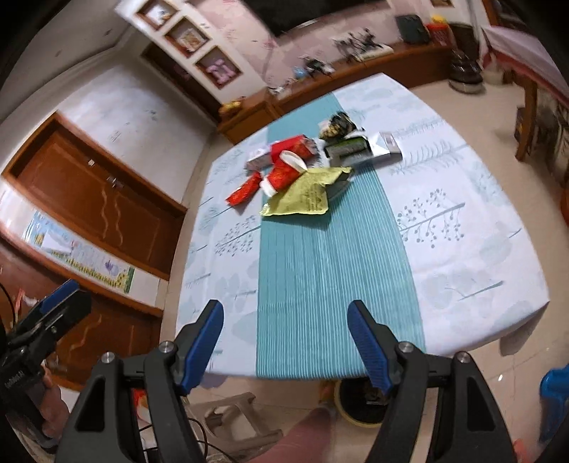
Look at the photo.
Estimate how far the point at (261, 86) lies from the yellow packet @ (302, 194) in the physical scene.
Roughly 1.841 m
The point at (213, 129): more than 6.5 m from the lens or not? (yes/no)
No
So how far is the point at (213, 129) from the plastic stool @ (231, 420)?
Roughly 3.801 m
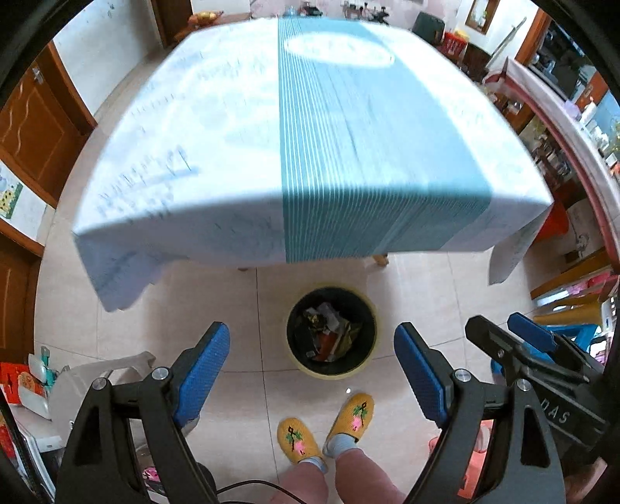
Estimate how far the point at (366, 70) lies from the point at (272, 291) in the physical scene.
Roughly 0.705 m
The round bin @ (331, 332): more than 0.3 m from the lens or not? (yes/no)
Yes
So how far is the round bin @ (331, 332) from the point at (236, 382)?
Roughly 0.378 m
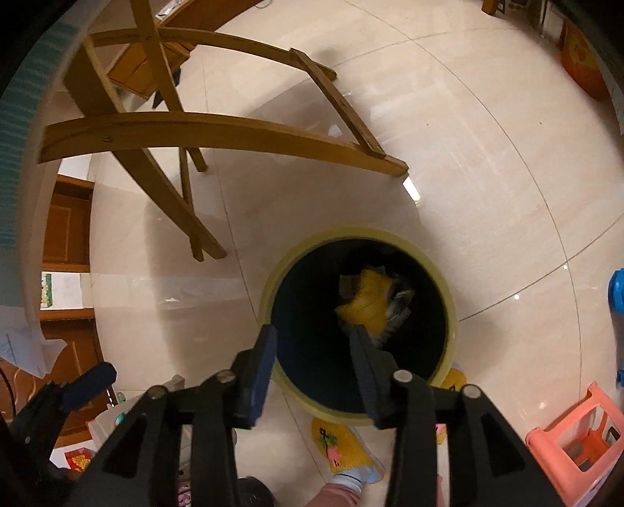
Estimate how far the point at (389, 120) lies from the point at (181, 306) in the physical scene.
Roughly 0.774 m
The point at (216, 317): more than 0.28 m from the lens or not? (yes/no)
Yes
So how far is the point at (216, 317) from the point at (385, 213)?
Roughly 0.494 m
